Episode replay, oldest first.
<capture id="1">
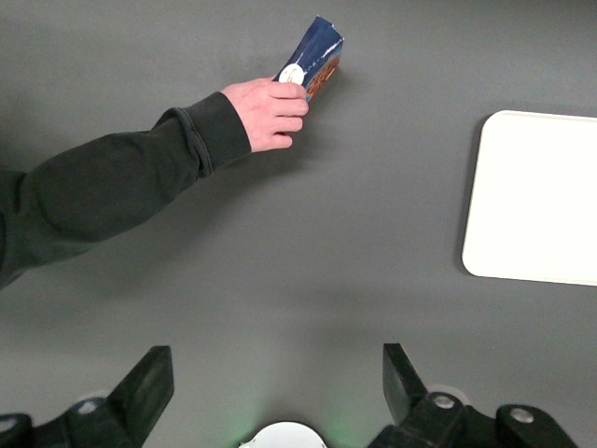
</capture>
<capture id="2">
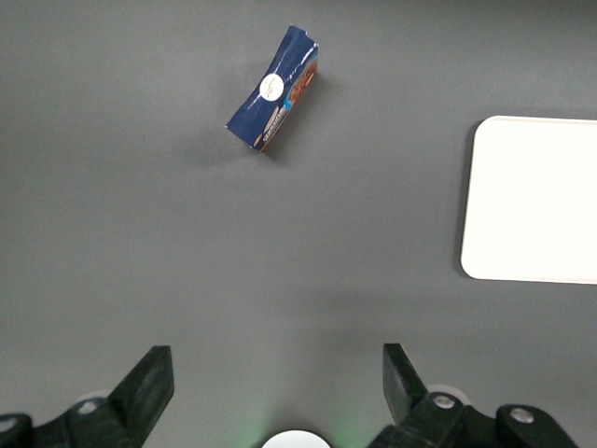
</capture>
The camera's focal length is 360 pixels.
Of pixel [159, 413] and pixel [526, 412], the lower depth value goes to pixel [526, 412].
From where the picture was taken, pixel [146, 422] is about 124 mm away.
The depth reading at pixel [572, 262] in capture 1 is 558 mm.
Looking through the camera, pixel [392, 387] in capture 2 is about 133 mm away.
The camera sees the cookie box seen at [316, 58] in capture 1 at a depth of 392 mm.
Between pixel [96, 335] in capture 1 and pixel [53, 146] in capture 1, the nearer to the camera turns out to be pixel [53, 146] in capture 1.
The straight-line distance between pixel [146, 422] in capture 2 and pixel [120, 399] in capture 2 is 19 mm.
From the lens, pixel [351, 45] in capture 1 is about 459 mm away.
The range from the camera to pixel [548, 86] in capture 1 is 482 mm.
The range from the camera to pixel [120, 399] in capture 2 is 112 mm.
